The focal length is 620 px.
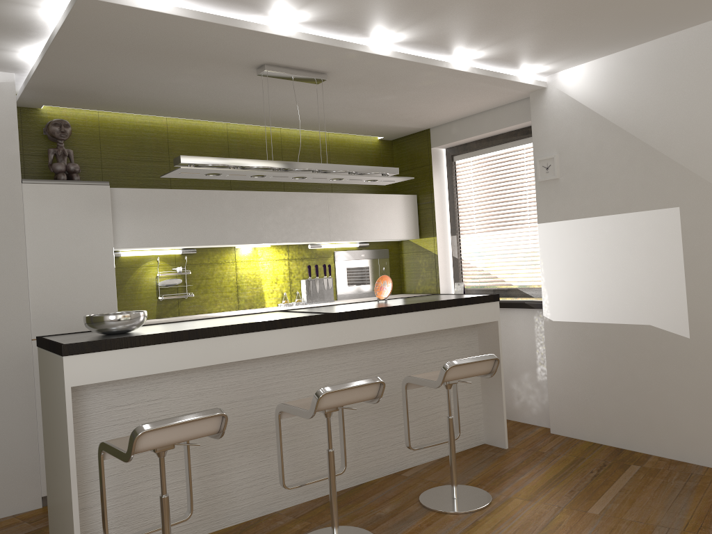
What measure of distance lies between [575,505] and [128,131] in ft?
13.2

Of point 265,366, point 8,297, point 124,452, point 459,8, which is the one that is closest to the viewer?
point 124,452

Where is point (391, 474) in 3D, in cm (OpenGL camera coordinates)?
(24, -138, -411)

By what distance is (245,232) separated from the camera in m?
4.96

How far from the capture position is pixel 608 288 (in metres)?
4.37

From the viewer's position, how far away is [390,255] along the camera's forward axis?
6270 mm

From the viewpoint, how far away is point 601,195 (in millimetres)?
4372

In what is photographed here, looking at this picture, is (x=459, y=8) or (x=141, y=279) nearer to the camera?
(x=459, y=8)

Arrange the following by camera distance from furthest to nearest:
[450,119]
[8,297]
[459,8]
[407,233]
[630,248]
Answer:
1. [407,233]
2. [450,119]
3. [630,248]
4. [8,297]
5. [459,8]

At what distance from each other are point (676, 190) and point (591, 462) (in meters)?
1.86

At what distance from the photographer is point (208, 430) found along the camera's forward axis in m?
2.56

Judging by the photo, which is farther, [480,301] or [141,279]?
[141,279]

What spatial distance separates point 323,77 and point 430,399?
7.59 feet

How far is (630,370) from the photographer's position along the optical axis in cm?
426

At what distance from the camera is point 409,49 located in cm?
391

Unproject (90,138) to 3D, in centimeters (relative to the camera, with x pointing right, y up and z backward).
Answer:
(-198, 96, -459)

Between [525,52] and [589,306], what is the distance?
1850 mm

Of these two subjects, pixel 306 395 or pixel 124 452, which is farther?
pixel 306 395

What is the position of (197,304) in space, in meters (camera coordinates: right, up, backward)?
(-1.29, -0.31, -5.05)

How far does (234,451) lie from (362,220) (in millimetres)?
2744

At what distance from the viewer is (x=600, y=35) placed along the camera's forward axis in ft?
12.7

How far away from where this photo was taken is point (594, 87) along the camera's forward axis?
14.4 feet

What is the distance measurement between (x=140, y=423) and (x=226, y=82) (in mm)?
2229
